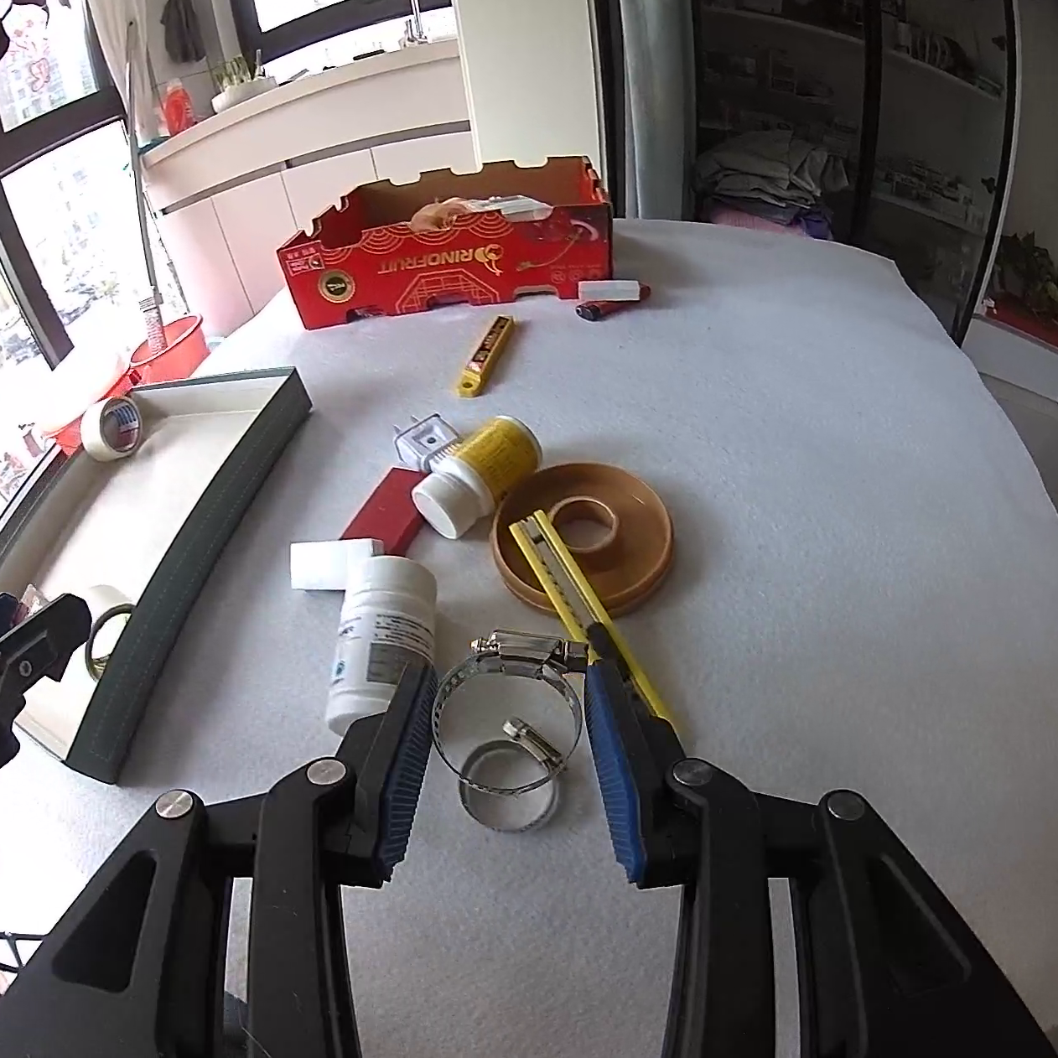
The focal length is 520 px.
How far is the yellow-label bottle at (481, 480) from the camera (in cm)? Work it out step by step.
Actual span ~ 3.8 cm
Endpoints: (452, 442), (499, 503)
Span in the image = sqrt((499 - 452)**2 + (503 - 442)**2) = 77 px
Distance = focal length * actual span / span in the image = 520 * 3.8 / 77 = 25.7 cm
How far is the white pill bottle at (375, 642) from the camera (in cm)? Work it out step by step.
Actual span ~ 3.7 cm
Endpoints: (337, 637), (434, 651)
Span in the image = sqrt((434 - 337)**2 + (651 - 637)**2) = 98 px
Distance = focal length * actual span / span in the image = 520 * 3.7 / 98 = 19.6 cm
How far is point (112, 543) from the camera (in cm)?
27.9
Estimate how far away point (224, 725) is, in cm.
20.0
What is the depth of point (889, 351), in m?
0.331
